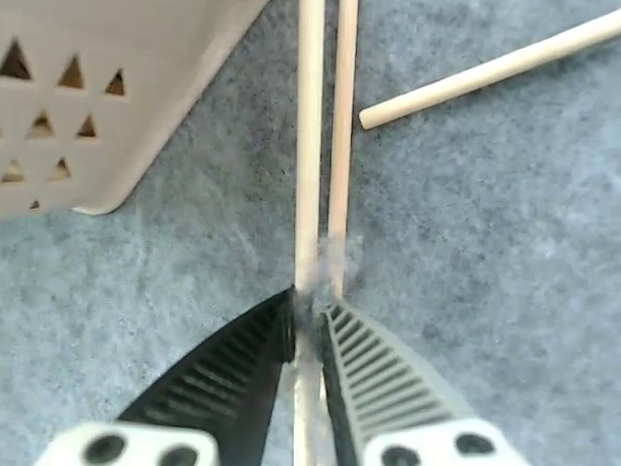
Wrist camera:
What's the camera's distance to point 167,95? approximately 14.4 cm
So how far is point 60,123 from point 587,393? approximately 16.3 cm
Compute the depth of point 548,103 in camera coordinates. approximately 12.5 cm
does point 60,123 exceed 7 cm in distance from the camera yes
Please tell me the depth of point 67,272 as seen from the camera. approximately 18.1 cm
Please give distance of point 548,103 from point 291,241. approximately 8.5 cm
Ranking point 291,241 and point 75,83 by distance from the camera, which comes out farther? point 291,241
